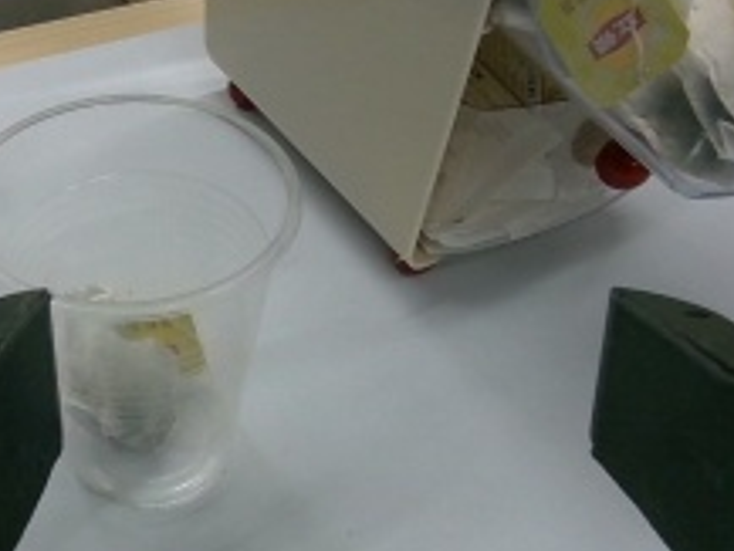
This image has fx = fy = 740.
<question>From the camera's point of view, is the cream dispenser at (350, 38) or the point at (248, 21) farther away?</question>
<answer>the point at (248, 21)</answer>
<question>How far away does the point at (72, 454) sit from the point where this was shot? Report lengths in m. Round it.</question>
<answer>0.19 metres</answer>
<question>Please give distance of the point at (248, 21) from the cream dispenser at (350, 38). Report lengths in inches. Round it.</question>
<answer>3 inches</answer>
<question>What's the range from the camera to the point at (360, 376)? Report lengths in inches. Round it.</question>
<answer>10 inches</answer>
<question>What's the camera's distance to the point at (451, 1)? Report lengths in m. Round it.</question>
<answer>0.20 metres</answer>
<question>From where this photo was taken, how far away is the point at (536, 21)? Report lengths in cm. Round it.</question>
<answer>19 centimetres</answer>
